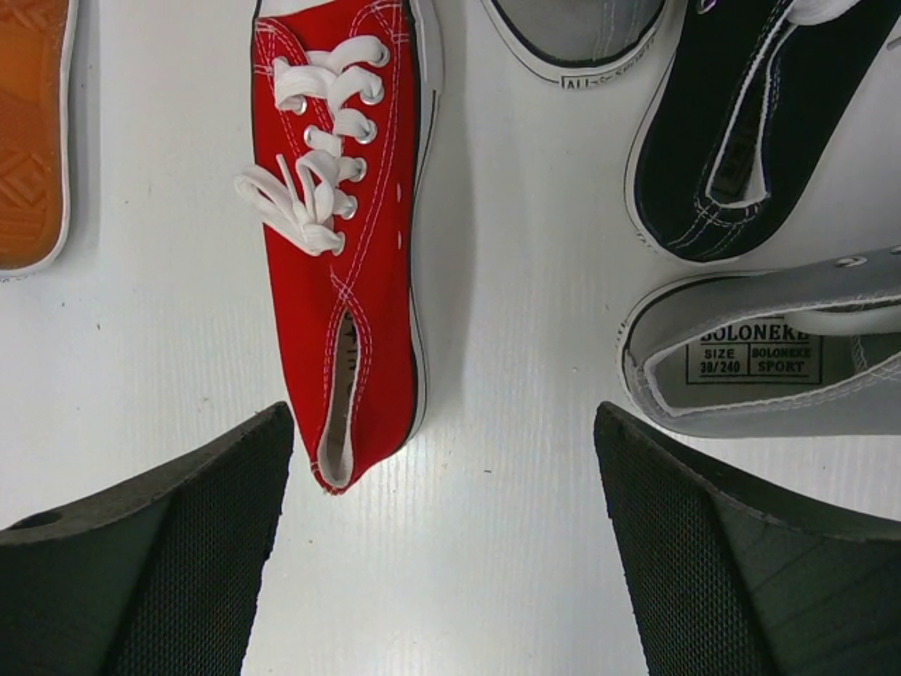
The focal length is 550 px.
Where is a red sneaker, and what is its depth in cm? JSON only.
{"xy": [345, 69], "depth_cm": 22.1}
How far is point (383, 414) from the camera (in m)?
0.23
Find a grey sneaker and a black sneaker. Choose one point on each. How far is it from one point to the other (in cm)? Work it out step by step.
Grey sneaker: pixel (790, 352), depth ~ 21.6 cm
Black sneaker: pixel (765, 76), depth ~ 17.5 cm
Gap in the image plane ~ 9.6 cm
Depth gap = 21.6 - 17.5 = 4.1 cm
Distance = sqrt(gap in the image plane**2 + depth gap**2) = sqrt(9.6**2 + 4.1**2) = 10.4 cm
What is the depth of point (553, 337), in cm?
25.6
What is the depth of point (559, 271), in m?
0.25
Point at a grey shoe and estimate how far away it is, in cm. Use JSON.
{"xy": [577, 42], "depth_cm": 20.6}
